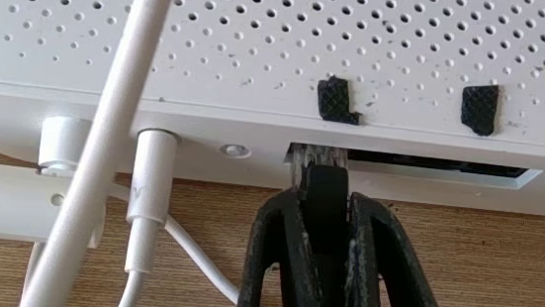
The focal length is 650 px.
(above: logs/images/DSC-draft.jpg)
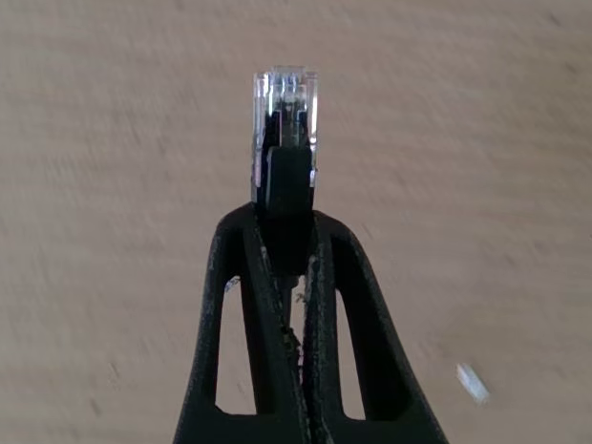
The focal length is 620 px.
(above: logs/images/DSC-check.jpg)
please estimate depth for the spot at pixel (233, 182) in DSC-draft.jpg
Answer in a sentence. The spot at pixel (233, 182) in DSC-draft.jpg lies at roughly 6.1 in from the camera.
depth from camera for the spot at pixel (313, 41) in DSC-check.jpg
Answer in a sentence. Measured from the camera, the spot at pixel (313, 41) in DSC-check.jpg is 7.1 in away.
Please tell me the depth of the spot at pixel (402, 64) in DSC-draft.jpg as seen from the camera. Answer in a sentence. In camera coordinates, the spot at pixel (402, 64) in DSC-draft.jpg has a depth of 5.3 in.
